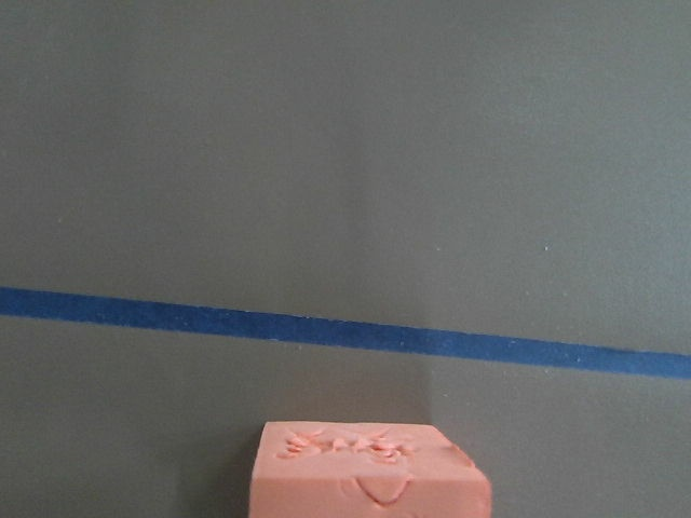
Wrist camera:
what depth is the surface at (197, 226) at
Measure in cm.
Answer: 18.2 cm
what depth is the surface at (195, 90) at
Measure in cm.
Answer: 18.6 cm
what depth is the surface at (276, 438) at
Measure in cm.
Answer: 15.9 cm
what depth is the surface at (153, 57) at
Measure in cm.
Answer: 18.6 cm
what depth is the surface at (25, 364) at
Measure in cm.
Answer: 17.3 cm
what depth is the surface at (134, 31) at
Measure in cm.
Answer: 18.6 cm
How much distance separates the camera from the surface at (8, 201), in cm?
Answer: 17.7 cm
